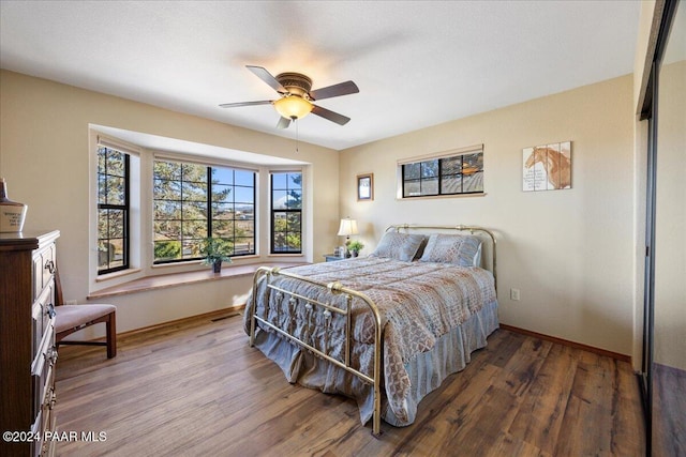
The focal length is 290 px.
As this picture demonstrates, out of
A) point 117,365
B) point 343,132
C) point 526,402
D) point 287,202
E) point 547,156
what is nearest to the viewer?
point 526,402

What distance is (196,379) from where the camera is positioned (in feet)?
7.23

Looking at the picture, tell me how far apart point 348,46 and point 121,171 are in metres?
3.18

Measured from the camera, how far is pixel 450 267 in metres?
3.02

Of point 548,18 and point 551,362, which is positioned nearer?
point 548,18

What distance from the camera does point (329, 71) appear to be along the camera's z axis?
2.35 meters

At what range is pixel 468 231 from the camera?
345cm

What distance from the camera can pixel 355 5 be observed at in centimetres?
165

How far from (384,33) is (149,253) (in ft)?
12.3

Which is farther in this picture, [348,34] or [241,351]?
[241,351]

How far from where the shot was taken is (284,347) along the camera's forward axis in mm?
2465

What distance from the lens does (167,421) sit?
5.76 feet

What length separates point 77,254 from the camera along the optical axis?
273 cm

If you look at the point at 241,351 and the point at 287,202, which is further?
the point at 287,202

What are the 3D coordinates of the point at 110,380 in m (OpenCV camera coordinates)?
(-1.76, 1.16, 2.17)

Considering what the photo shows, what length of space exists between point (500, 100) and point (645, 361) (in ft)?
8.33

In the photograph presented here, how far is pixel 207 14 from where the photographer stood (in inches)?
67.8

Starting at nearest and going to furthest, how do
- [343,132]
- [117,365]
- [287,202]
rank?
1. [117,365]
2. [343,132]
3. [287,202]

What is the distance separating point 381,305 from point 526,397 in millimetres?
1246

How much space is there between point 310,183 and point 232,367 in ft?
10.1

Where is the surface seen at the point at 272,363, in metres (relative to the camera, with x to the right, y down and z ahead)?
(-0.60, 1.16, 2.45)

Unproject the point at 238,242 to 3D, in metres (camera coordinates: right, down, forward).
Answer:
(-1.68, 0.22, 4.58)

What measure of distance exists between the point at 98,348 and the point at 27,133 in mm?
2009
